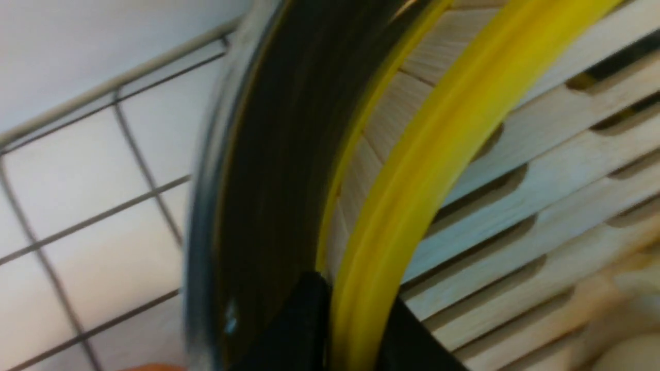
The camera's distance to the steamer @ (438,155) comes out to 69 mm.
Of the surface at (614,101) and the surface at (32,334), the camera is closer to the surface at (614,101).
Of the surface at (622,52) and the surface at (71,133), the more remote from the camera is the surface at (71,133).
Of the two, the surface at (166,260) and the surface at (383,224), the one nearest the camera is the surface at (383,224).
